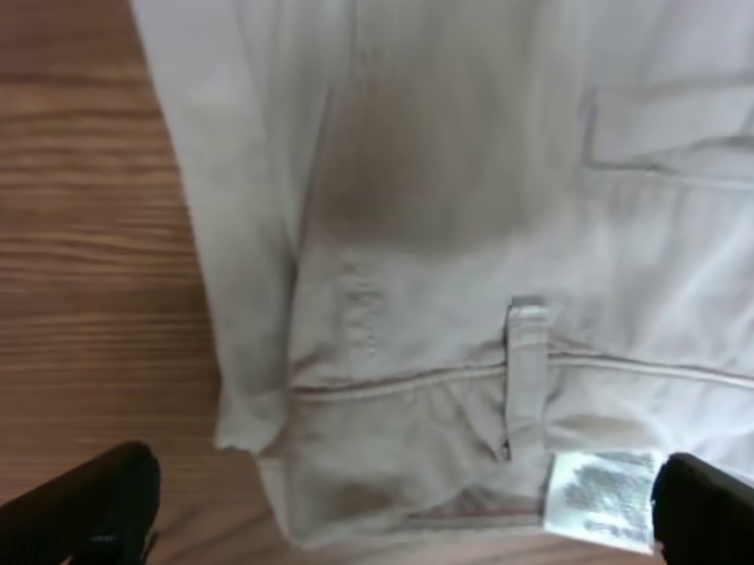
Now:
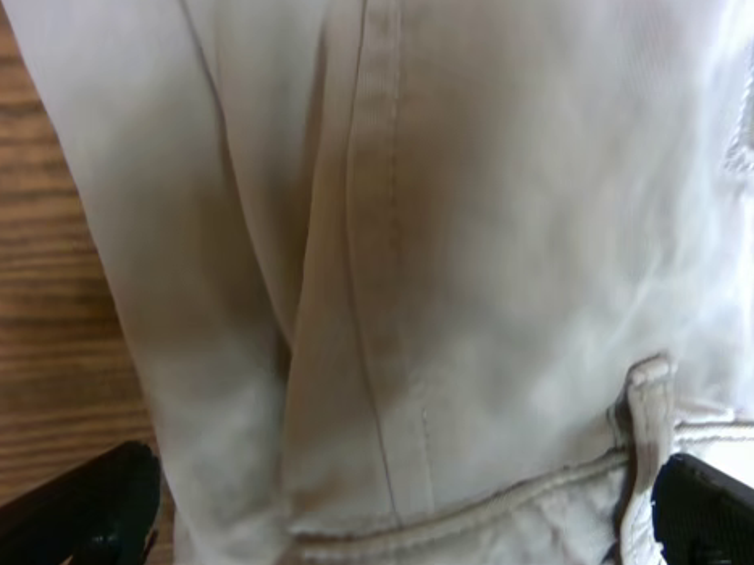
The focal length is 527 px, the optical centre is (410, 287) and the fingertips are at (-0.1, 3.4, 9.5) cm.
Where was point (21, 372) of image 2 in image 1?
[135, 285]
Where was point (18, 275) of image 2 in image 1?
[137, 220]
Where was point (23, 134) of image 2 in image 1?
[151, 130]
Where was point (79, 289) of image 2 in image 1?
[173, 233]
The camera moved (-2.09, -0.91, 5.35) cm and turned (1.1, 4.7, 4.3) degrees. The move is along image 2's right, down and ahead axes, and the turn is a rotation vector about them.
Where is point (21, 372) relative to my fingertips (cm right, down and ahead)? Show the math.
Match in image 1: (135, 285)
Lens distortion: small
Without the rotation = (135, 285) rotated by (-1.1, -4.7, -4.3) degrees = (78, 319)
Disparity in x = 78 - 21 = 57 px
Pixels from centre = 78 - 410 = -332 px
Depth = (focal length * move right - pixels from centre * move ahead) / disparity = (527 * (-2.09) - (-332) * 5.35) / 57 = (-1101.43 - (-1776.2)) / 57 = 674.77 / 57 = 11.8 cm
Right of the camera = (x - centre x) * depth / focal length = (21 - 410) * 11.8 / 527 = -8.7 cm
Down from the camera = (y - centre y) * depth / focal length = (372 - 287) * 11.8 / 527 = 1.9 cm
Offset = (right, down, depth) - fingertips = (-8.7, 1.9, 11.8) - (-0.1, 3.4, 9.5) = (-8.6, -1.5, 2.3) cm
If I closed now, would that point be between the fingertips? no
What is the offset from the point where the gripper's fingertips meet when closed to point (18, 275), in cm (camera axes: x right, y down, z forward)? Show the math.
Match in image 1: (137, 220)
Lens distortion: small
Without the rotation = (137, 220) rotated by (-1.1, -4.7, -4.3) degrees = (76, 251)
Disparity in x = 76 - 18 = 58 px
Pixels from centre = 76 - 410 = -334 px
Depth = (focal length * move right - pixels from centre * move ahead) / disparity = (527 * (-2.09) - (-334) * 5.35) / 58 = (-1101.43 - (-1786.9)) / 58 = 685.47 / 58 = 11.8 cm
Right of the camera = (x - centre x) * depth / focal length = (18 - 410) * 11.8 / 527 = -8.8 cm
Down from the camera = (y - centre y) * depth / focal length = (275 - 287) * 11.8 / 527 = -0.3 cm
Offset = (right, down, depth) - fingertips = (-8.8, -0.3, 11.8) - (-0.1, 3.4, 9.5) = (-8.7, -3.7, 2.3) cm
If I closed now, would that point be between the fingertips? no
